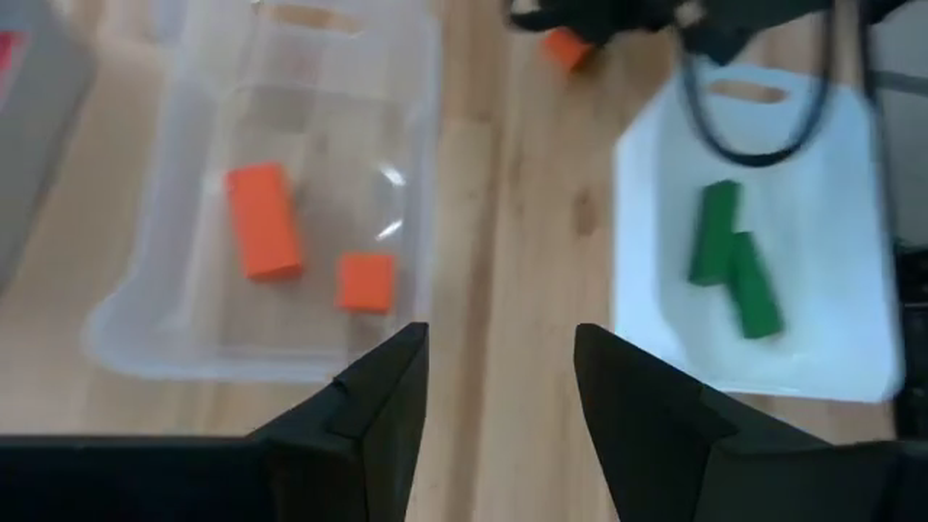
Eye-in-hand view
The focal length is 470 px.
From the camera's view, does putting your hand on the right side of the orange-red block located at [255, 183] and pushing move the orange-red block located at [255, 183] toward the green block located at [714, 241]? No
Is pulling the green block located at [714, 241] to the right in the photo a way to move it away from the orange-red block located at [255, 183]? Yes
